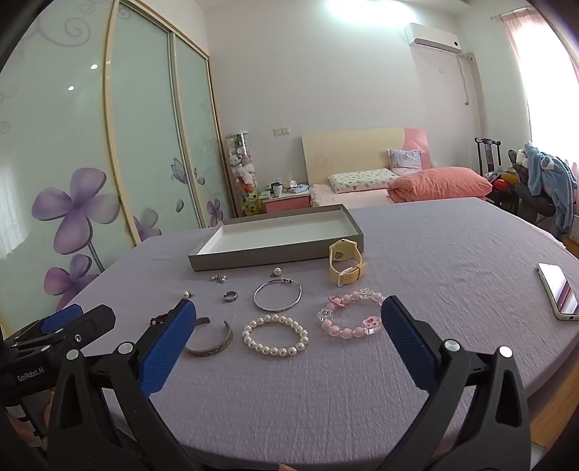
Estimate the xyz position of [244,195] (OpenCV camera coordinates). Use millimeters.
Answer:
(-470, -418, 2316)

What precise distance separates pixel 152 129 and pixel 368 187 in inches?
70.37

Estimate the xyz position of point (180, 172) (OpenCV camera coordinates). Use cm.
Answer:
(-79.9, -46.2, 145.9)

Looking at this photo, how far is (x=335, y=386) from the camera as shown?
163 mm

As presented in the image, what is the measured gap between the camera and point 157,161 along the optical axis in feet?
3.885

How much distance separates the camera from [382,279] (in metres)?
0.297

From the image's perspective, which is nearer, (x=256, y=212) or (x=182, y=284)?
(x=182, y=284)

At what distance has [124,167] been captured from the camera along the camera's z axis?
871 millimetres

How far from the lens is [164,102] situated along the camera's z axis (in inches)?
47.66

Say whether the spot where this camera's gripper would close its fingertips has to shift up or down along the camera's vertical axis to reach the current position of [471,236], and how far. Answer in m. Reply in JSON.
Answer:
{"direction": "up", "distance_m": 0.034}

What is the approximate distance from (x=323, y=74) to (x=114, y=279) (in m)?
2.550

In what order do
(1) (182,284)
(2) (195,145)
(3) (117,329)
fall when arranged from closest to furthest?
1. (3) (117,329)
2. (1) (182,284)
3. (2) (195,145)

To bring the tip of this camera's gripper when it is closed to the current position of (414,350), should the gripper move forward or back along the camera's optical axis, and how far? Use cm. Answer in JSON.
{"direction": "back", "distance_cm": 6.1}

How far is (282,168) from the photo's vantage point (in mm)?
2375

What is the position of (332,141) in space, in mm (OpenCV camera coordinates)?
(461, -989, 2193)

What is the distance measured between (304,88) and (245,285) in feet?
7.832

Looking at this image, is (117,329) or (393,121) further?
(393,121)

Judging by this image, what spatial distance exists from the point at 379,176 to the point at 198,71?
2120 mm

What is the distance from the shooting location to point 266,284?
0.337 meters

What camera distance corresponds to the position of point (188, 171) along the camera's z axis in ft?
5.115

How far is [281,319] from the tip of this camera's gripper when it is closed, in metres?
0.139

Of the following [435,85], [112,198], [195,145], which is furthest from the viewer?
[435,85]

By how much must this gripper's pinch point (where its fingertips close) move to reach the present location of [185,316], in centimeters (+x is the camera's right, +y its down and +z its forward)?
(-4.9, 0.1, -3.8)

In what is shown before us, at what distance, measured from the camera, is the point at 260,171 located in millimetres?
2399

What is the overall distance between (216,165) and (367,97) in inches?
71.42

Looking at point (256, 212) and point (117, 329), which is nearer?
point (117, 329)

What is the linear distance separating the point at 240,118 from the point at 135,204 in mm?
1682
